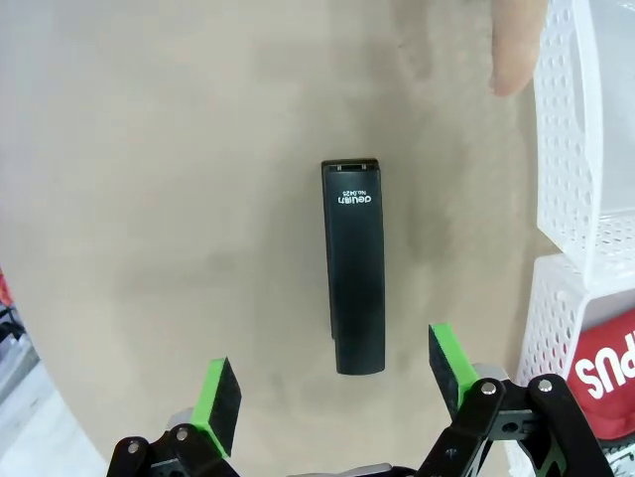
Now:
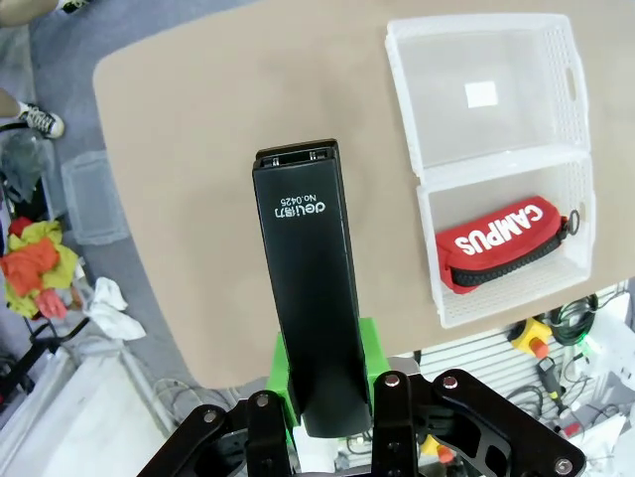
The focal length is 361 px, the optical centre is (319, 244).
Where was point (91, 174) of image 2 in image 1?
hidden
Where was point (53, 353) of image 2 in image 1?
[16, 338]
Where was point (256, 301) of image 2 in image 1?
hidden
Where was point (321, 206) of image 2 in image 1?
moved
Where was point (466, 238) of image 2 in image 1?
[592, 361]
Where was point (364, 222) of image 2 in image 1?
[421, 318]
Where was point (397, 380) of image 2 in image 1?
on the gripper
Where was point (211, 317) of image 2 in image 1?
[129, 419]
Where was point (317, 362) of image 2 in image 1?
moved
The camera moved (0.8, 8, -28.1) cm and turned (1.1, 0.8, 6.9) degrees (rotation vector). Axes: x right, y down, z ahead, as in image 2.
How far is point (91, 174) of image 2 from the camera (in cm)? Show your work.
In image 1: hidden, so can't triangulate
Depth by eye ≈ 129.9 cm
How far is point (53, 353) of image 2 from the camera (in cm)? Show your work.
In image 1: (16, 338)
Lens distortion: too large to triangulate
Depth by eye ≈ 161.1 cm
